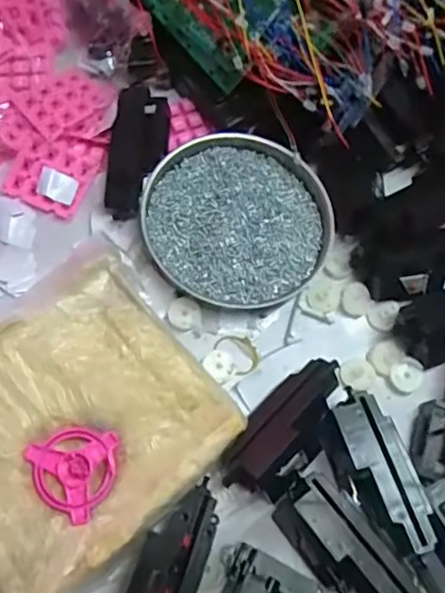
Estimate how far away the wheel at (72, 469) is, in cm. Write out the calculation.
Edges: (73, 425), (73, 526)
Actual size ≈ 6.2 cm
Size in the image = 526 - 425 = 101 px
Focal length ≈ 570 px
Depth = focal length * actual size / size in the image = 570 * 6.2 / 101 = 35.0 cm
